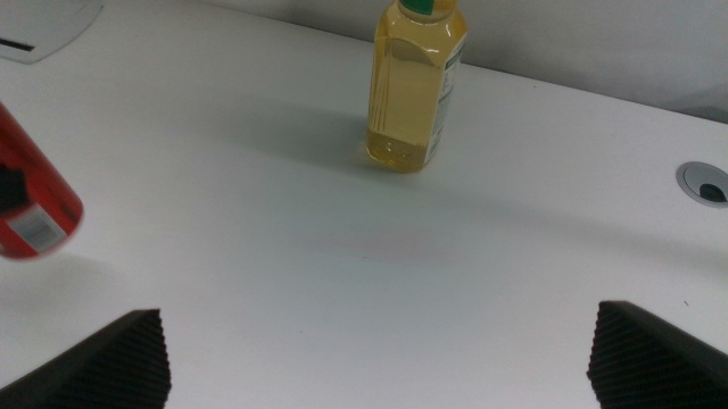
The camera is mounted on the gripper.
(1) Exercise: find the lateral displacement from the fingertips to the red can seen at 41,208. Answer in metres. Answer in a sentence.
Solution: The horizontal offset in the image from the tool tip to the red can seen at 41,208 is 0.185 m left.
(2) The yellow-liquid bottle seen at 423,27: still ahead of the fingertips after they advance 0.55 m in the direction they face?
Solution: No
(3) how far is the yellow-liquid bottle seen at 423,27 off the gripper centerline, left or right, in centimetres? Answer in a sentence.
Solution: The sideways correction needed to align the end effector with the yellow-liquid bottle seen at 423,27 is 3.4 cm right.
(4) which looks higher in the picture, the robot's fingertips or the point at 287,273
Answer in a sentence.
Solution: The point at 287,273 is higher in the picture.
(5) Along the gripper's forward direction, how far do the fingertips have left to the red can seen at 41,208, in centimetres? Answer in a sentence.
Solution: In the pointing direction, the distance still to close between the jaws and the red can seen at 41,208 is 16.5 cm.
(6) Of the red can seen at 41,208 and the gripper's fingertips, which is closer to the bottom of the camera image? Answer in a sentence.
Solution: The gripper's fingertips are nearer the bottom of the camera image than the red can seen at 41,208.
